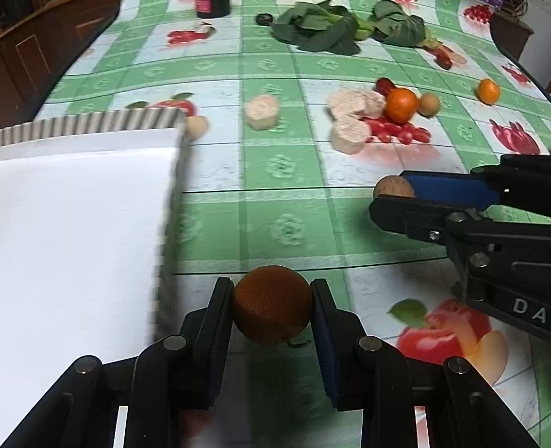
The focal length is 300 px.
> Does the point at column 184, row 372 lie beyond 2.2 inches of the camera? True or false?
true
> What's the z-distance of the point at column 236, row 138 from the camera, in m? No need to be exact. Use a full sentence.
The point at column 236, row 138 has a depth from the camera of 0.23 meters.
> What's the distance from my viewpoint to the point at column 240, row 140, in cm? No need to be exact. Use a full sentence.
From the viewpoint of this photo, the point at column 240, row 140 is 23 centimeters away.
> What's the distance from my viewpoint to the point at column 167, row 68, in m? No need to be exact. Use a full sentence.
The distance from the camera to the point at column 167, row 68 is 0.29 meters.
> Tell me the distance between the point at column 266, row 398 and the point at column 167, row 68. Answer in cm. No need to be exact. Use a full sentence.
In the real scene, the point at column 266, row 398 and the point at column 167, row 68 are separated by 33 centimeters, point to point.
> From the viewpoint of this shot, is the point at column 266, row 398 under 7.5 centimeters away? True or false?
false
